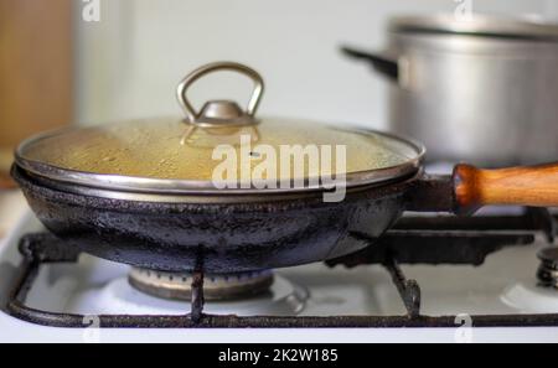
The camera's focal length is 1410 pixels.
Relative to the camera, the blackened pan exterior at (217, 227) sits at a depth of eighty-four centimetres.
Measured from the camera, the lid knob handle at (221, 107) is ninety-five centimetres away.
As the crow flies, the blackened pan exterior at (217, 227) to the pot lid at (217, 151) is seven centimetres.
